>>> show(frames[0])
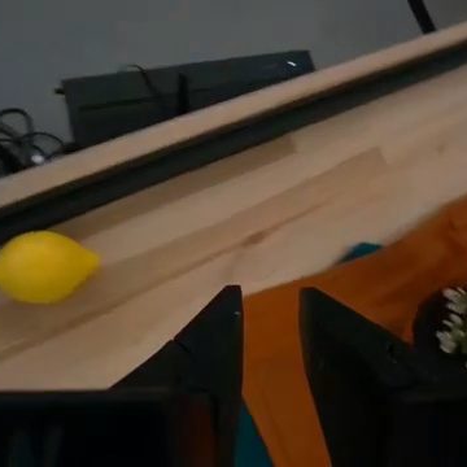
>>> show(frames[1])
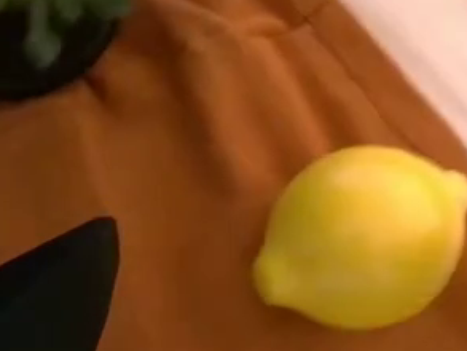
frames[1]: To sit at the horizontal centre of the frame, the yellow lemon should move left.
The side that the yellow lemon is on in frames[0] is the left.
